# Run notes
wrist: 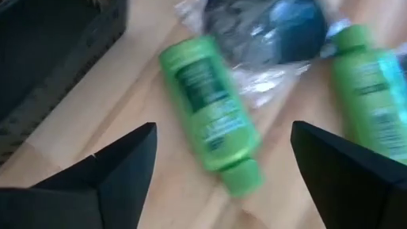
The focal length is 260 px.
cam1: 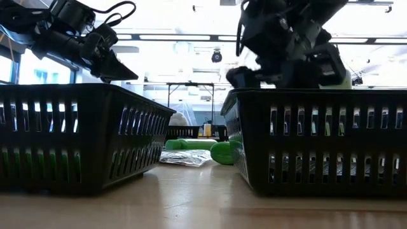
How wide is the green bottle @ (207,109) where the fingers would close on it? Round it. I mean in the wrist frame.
About 0.04 metres.
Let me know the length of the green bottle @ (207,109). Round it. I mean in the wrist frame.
About 0.10 metres.
